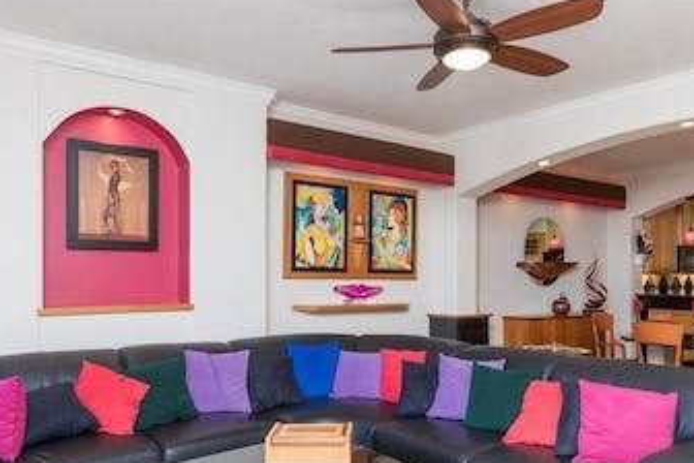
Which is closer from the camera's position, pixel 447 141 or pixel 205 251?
pixel 205 251

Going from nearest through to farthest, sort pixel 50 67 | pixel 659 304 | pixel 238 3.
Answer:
pixel 238 3, pixel 50 67, pixel 659 304

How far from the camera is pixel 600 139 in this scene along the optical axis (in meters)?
4.63

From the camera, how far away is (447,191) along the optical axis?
595 centimetres

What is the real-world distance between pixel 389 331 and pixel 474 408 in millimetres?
2291

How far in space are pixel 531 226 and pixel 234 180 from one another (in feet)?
12.8

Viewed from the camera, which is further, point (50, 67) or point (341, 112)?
point (341, 112)

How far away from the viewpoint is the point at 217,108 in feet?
14.9

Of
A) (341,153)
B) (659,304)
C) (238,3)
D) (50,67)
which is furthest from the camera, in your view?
(659,304)

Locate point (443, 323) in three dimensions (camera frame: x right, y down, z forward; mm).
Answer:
(939, 902, 5763)

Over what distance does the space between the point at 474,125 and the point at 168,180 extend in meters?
2.78

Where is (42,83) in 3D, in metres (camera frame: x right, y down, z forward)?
(-1.86, -0.89, 3.89)

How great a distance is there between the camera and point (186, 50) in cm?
397

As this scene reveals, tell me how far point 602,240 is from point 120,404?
6483 mm

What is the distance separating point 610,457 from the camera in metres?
2.70

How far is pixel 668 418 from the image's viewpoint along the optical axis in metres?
2.65

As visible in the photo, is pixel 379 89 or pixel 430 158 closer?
pixel 379 89

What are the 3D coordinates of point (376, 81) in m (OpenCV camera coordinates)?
(0.22, -1.06, 4.41)

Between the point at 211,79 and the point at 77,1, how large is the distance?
1242 mm

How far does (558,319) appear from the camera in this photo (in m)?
6.92

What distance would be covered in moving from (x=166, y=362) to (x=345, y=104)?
2511mm

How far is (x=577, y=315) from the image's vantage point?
7.33m

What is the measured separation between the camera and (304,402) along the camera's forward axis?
159 inches
